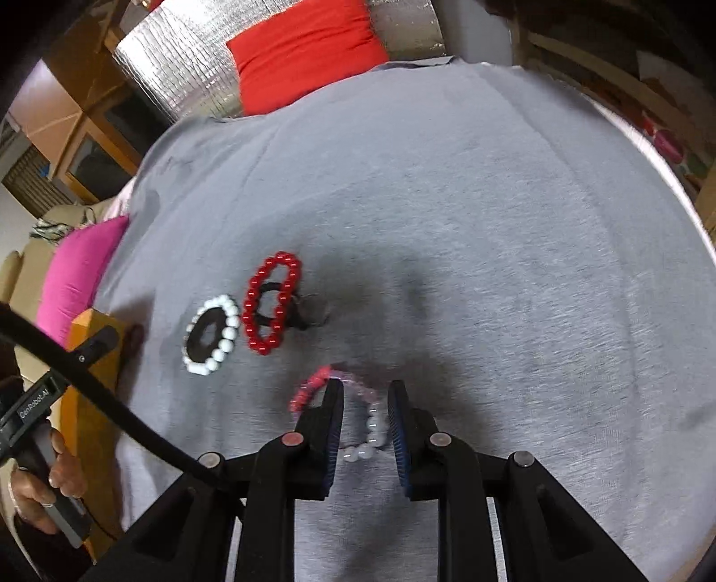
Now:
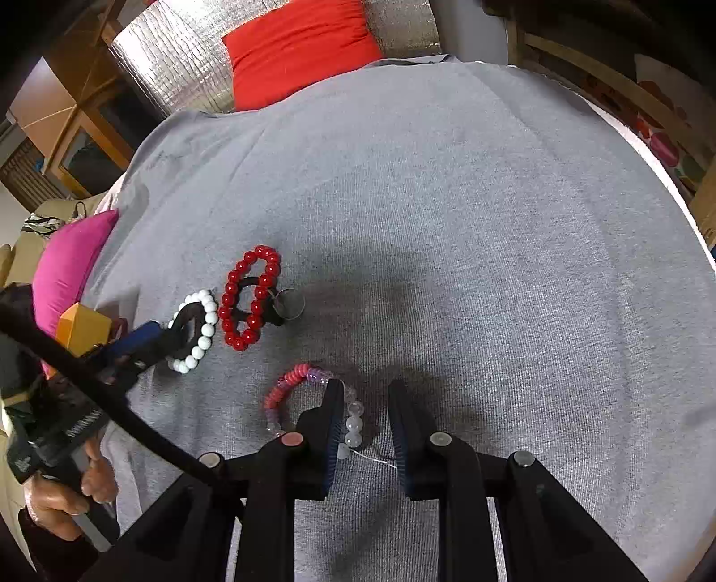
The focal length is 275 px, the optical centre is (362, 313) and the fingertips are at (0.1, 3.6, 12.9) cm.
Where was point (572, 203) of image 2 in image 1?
[582, 207]
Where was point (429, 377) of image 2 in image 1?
[449, 377]
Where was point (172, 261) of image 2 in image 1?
[189, 266]
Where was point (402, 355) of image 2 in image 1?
[424, 356]
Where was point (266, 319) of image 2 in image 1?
[289, 324]
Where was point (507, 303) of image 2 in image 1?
[522, 305]
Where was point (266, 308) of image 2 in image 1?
[289, 313]
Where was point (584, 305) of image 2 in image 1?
[594, 306]
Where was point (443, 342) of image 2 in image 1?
[463, 343]
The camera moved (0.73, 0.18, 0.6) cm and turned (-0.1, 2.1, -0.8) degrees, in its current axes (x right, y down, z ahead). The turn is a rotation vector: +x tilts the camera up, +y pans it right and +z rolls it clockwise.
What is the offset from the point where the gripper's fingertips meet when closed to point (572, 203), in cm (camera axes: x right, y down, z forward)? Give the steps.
In image 1: (582, 207)
Lens distortion: too large to triangulate
Estimated depth ≈ 14.1 cm
Right of the camera ≈ 14.9 cm
Down from the camera ≈ -7.8 cm
From the fingertips = (right, down, depth) − fingertips = (14.9, -7.8, 14.1) − (0.1, 3.6, 12.9) = (14.8, -11.4, 1.2) cm
Between the fingers? no
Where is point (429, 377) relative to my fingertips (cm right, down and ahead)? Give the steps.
In image 1: (449, 377)
Lens distortion: too large to triangulate
Estimated depth ≈ 12.7 cm
Right of the camera = (x − centre x) × depth ÷ focal length = (429 − 362) × 12.7 ÷ 275 = 3.1 cm
Down from the camera = (y − centre y) × depth ÷ focal length = (377 − 313) × 12.7 ÷ 275 = 3.0 cm
From the fingertips = (right, down, depth) − fingertips = (3.1, 3.0, 12.7) − (0.1, 3.6, 12.9) = (3.0, -0.6, -0.2) cm
Between the fingers? maybe
